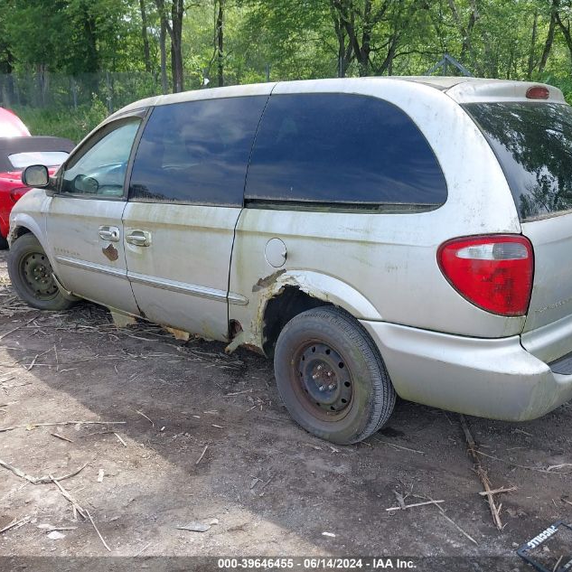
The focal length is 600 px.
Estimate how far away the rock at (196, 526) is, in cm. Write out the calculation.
Edge pixels: (181, 526), (208, 529)
True size ≈ 12.3 cm
Size in the image = √((208 - 181)² + (529 - 526)²) = 27 px
Distance = focal length × true size / size in the image = 600 × 12.3 / 27 = 273.3 cm
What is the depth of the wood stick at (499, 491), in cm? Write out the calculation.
Edge pixels: (478, 494), (516, 487)
True size ≈ 18.8 cm
Size in the image = √((516 - 478)² + (494 - 487)²) = 39 px
Distance = focal length × true size / size in the image = 600 × 18.8 / 39 = 289.2 cm
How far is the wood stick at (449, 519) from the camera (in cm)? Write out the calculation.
Edge pixels: (438, 499), (475, 544)
True size ≈ 26.6 cm
Size in the image = √((475 - 438)² + (544 - 499)²) = 58 px
Distance = focal length × true size / size in the image = 600 × 26.6 / 58 = 275.2 cm
